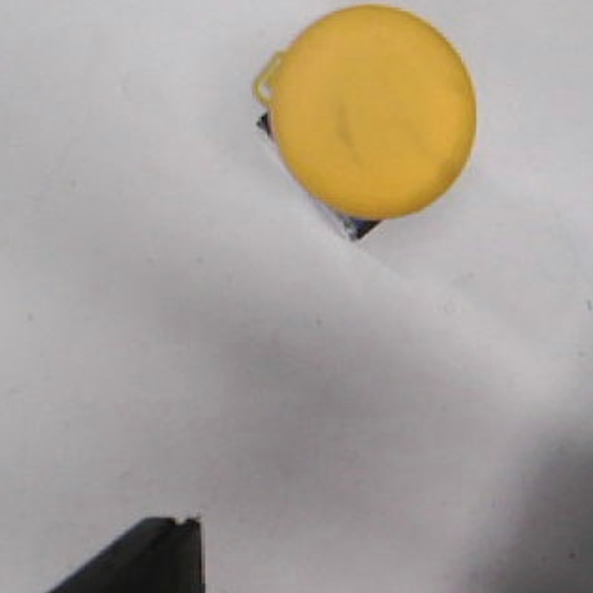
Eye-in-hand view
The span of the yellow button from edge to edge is 0.038 m.
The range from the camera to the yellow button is 0.169 m.
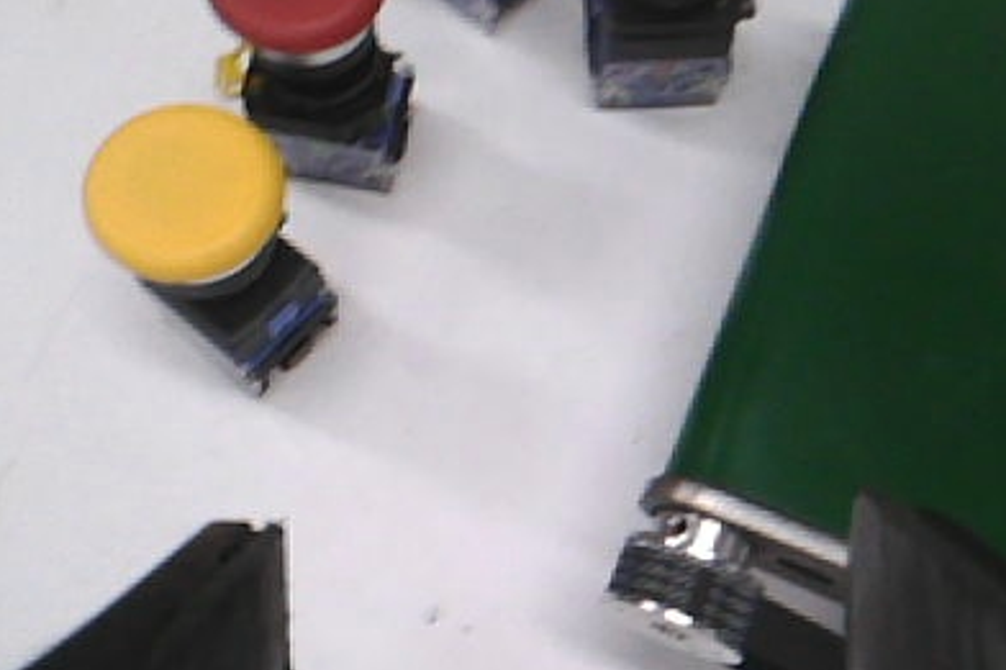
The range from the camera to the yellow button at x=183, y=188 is 0.245 m.
